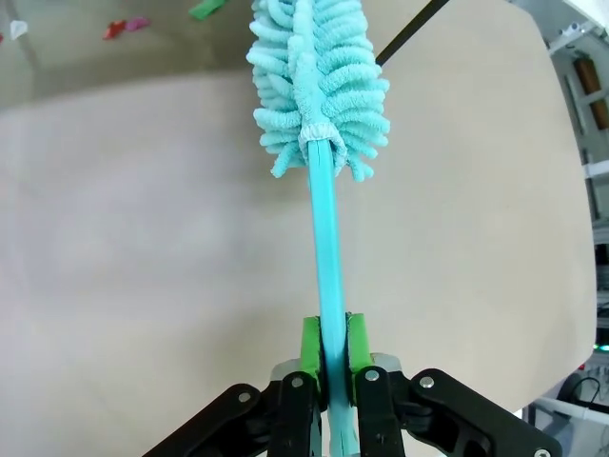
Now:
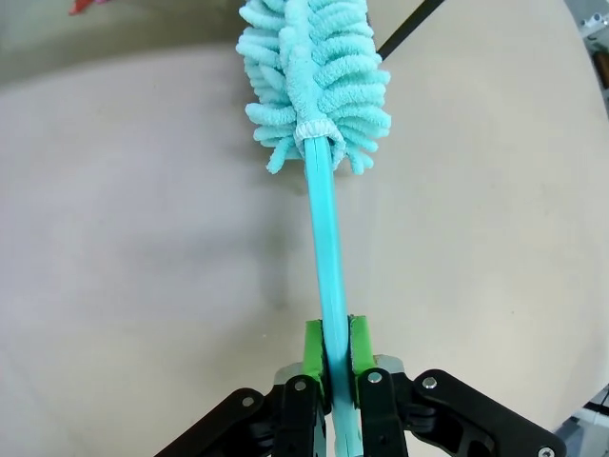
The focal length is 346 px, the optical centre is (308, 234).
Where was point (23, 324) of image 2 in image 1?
[71, 308]
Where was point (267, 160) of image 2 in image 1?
[272, 165]
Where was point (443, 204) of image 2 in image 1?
[415, 196]
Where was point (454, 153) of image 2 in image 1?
[422, 155]
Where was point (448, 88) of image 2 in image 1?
[415, 101]
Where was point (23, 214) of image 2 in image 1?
[72, 215]
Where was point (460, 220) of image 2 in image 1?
[430, 208]
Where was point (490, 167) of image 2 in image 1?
[454, 164]
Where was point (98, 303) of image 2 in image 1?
[141, 285]
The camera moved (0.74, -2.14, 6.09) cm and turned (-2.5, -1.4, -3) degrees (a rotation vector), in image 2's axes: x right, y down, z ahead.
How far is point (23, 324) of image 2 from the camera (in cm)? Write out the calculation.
Same point in image 1: (71, 308)
Lens distortion: too large to triangulate
Depth ≈ 16.7 cm
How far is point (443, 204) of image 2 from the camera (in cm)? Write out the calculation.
Same point in image 1: (415, 196)
Lens distortion: too large to triangulate
Depth ≈ 25.1 cm
